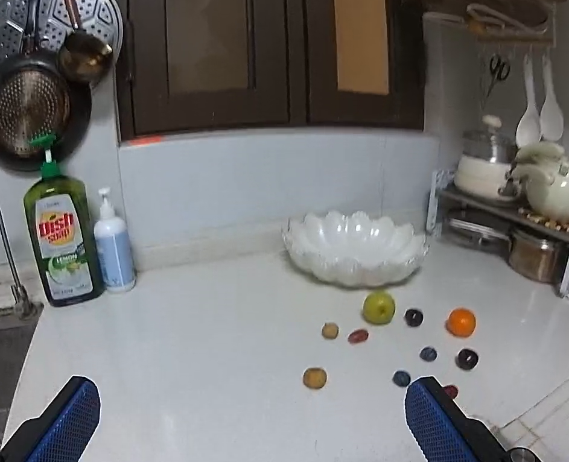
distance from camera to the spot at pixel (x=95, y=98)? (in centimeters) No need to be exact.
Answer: 59 cm from the camera.
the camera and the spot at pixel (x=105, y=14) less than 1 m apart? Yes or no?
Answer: yes
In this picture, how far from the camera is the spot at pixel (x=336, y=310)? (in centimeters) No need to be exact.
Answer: Maybe 58 cm.
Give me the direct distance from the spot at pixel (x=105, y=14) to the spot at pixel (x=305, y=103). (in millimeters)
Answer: Roughly 472 mm in a straight line.
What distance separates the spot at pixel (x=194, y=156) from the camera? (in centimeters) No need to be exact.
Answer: The depth is 70 cm.
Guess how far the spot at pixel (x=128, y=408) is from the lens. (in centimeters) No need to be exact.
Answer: Close to 36 cm.
